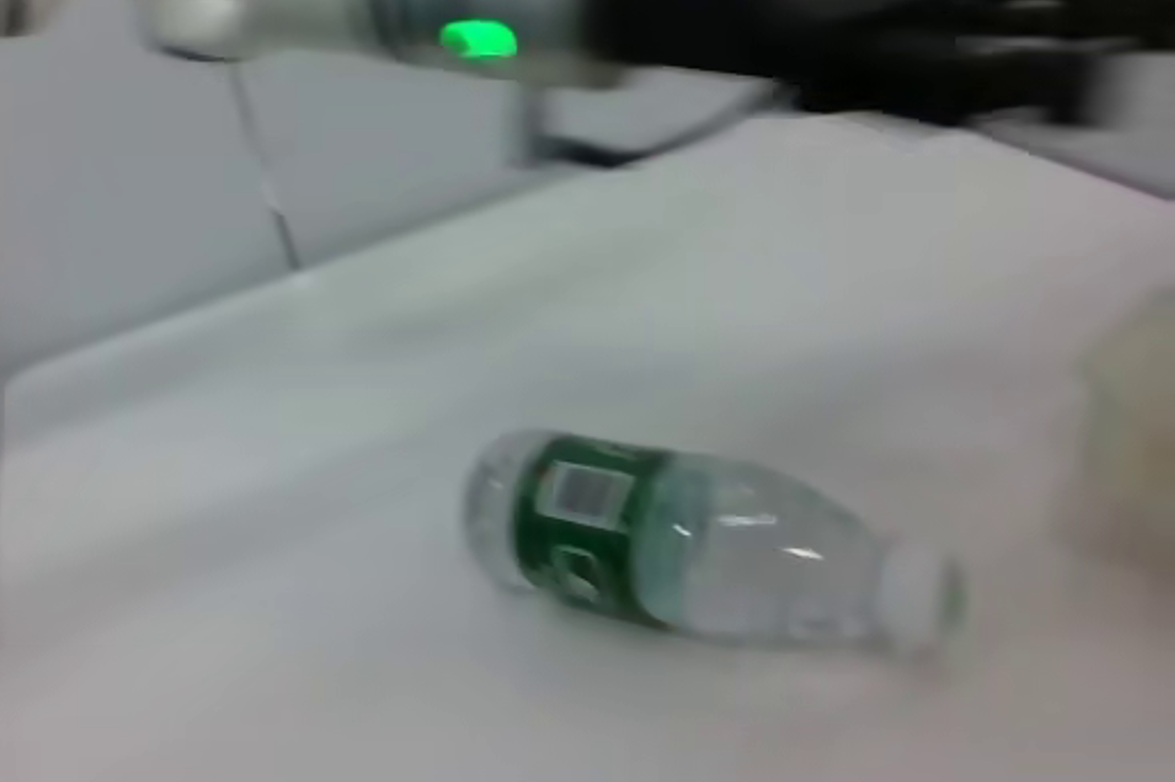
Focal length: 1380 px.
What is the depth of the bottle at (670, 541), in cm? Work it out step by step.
Actual size ≈ 18.1 cm
Edges: (462, 507), (960, 590)
Size in pixels = √((960 - 462)² + (590 - 507)²) = 505 px
Distance from the camera = focal length · actual size / size in pixels = 1380 · 18.1 / 505 = 49.5 cm
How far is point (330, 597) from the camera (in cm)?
57.0
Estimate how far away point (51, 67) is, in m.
0.827
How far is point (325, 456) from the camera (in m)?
0.679
